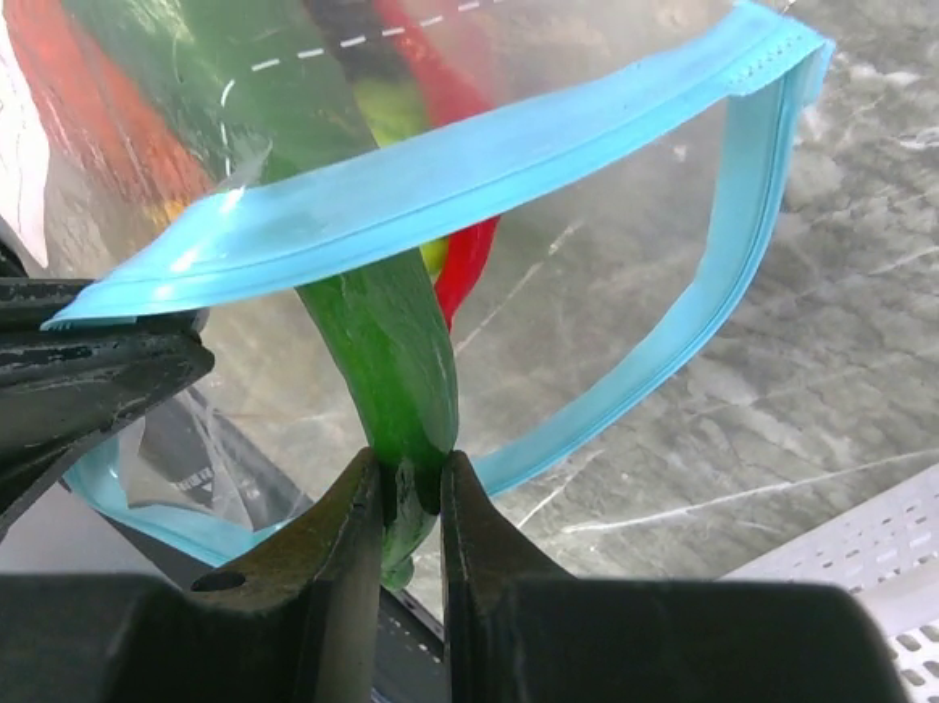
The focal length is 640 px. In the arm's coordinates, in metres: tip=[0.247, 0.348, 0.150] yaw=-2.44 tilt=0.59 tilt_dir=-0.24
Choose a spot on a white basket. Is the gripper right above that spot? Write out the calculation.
White basket: pixel (876, 552)
Going straight down, the gripper lands at: (545, 308)
Offset right in the image: about 0.138 m
Offset up in the image: about -0.080 m
Image right, in the arm's axes = (cos(yaw), sin(yaw)) = (cos(-2.44), sin(-2.44)) = (-0.764, -0.645)
Image up, in the arm's axes = (-sin(yaw), cos(yaw)) = (0.645, -0.764)
Move = offset right * image right + offset up * image up = 0.138 * (-0.764, -0.645) + (-0.080) * (0.645, -0.764) = (-0.157, -0.028) m
Goal = tip + move = (0.247, 0.348) + (-0.157, -0.028) = (0.090, 0.320) m
Length of the move = sqrt((-0.157)^2 + (-0.028)^2) = 0.159 m
Lined up (within 0.02 m)? 0.159 >= 0.02, so no
